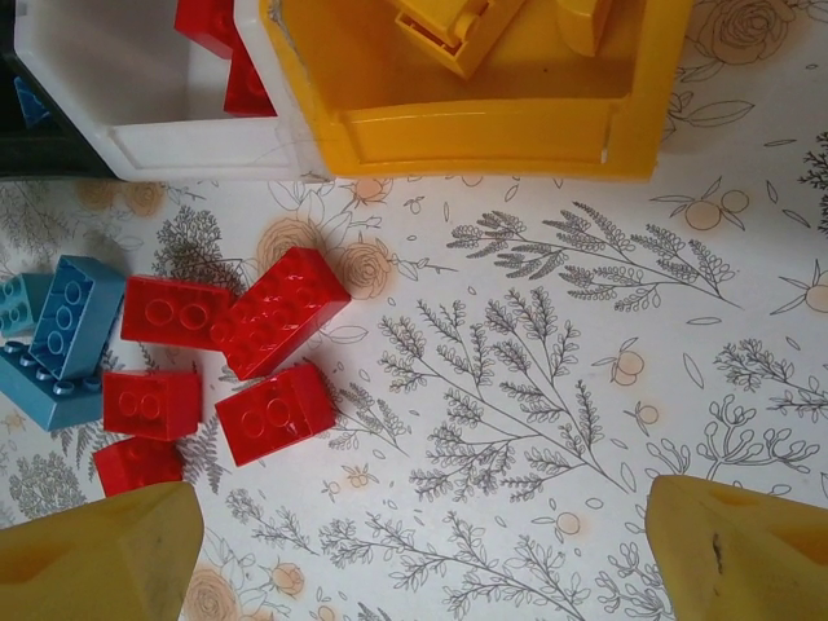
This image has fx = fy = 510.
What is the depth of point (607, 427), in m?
0.20
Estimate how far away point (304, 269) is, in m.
0.23
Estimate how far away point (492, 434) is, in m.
0.21
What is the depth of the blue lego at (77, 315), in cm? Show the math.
True size ≈ 7.1 cm
Endpoints: (56, 378), (97, 261)
Size in the image = √((97 − 56)² + (378 − 261)²) = 124 px
Depth = focal length × true size / size in the image = 510 × 7.1 / 124 = 29.2 cm
